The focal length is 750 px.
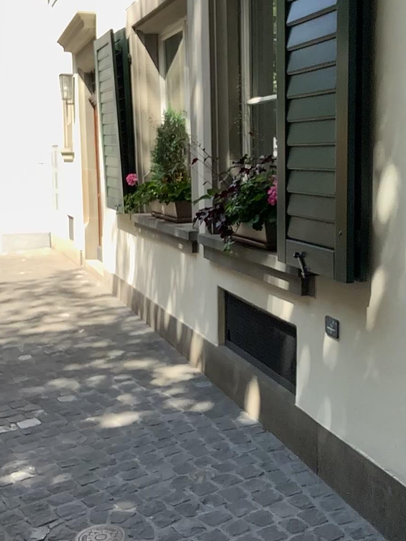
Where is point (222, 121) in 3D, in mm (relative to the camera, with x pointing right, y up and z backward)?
(116, 875, -4347)

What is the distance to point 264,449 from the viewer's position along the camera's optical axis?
348 centimetres

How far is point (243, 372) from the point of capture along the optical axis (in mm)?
4140

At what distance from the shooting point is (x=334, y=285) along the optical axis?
287cm

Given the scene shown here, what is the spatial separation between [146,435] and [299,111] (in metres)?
1.80

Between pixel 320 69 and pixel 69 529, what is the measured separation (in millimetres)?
1964

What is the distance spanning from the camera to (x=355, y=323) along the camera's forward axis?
279cm

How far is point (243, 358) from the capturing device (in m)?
4.14

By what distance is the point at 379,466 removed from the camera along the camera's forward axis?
8.85 feet

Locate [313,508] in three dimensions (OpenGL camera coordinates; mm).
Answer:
(425, -913, -2887)

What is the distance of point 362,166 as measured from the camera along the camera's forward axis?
104 inches

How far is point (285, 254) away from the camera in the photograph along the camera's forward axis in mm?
3278

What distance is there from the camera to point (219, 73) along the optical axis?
4284mm

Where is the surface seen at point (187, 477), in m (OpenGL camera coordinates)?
(-0.06, -0.88, -3.24)
